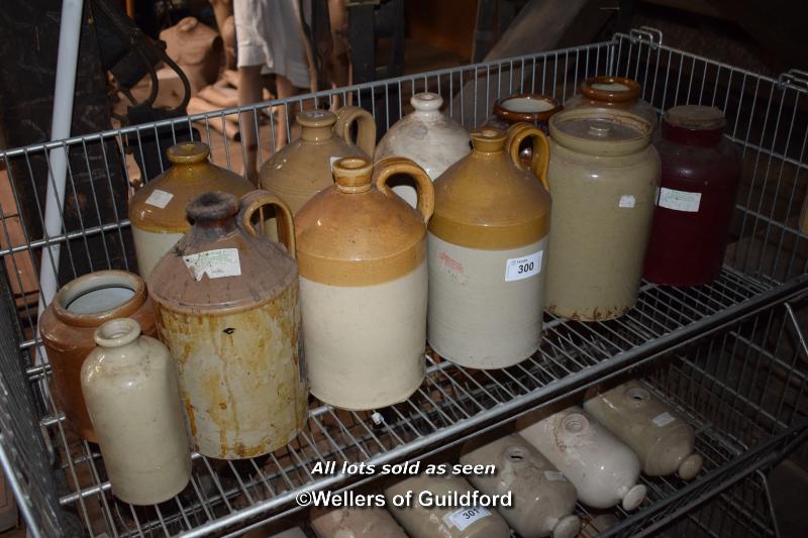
The depth of the red glazed jar located at [692, 198] is 2.0 m.
The span of the red glazed jar located at [692, 198] along its longest direction is 0.3 m.
Measured from the camera, the stoneware jar located at [233, 328] is 1.6 m away.
The object referred to as the stoneware jar located at [233, 328] is roughly 0.4 m long.
For the stoneware jar located at [233, 328], the width is 0.2 m.
